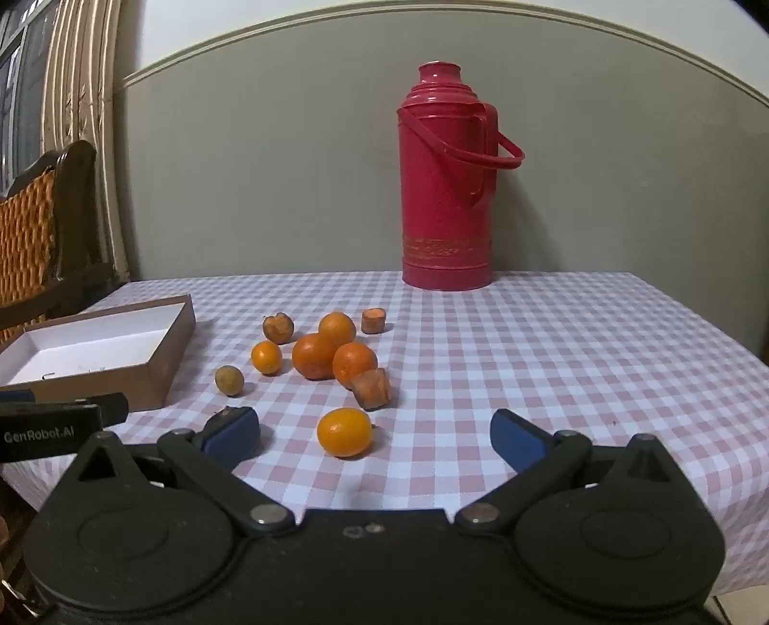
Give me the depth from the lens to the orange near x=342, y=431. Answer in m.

Estimated at 0.216 m.

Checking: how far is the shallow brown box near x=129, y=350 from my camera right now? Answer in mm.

Roughly 382 mm from the viewpoint.

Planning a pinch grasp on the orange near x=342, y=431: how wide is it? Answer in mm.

I'd estimate 36 mm.

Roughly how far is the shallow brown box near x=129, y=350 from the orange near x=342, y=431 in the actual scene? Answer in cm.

Best guess: 34.2 cm.

